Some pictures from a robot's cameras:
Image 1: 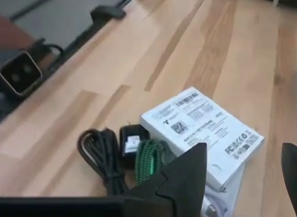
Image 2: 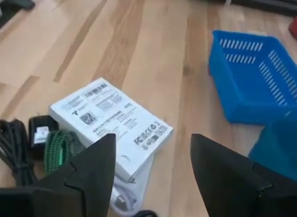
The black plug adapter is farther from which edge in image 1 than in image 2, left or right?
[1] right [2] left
[2]
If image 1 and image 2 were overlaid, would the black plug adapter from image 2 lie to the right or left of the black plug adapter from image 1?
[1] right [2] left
[2]
